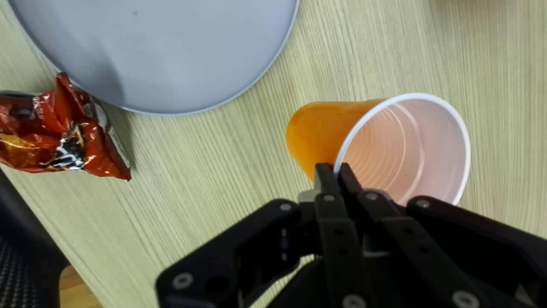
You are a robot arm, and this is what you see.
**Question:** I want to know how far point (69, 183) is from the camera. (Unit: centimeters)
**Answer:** Depth: 36.0cm.

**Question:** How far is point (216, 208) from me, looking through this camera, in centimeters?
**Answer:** Roughly 38.8cm.

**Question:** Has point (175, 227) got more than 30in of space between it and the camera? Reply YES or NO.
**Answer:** NO.

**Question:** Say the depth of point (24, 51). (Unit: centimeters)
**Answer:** Estimated at 31.0cm.

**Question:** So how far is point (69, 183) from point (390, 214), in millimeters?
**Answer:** ~372mm

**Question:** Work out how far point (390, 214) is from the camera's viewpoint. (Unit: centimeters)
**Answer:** Somewhere near 11.5cm.

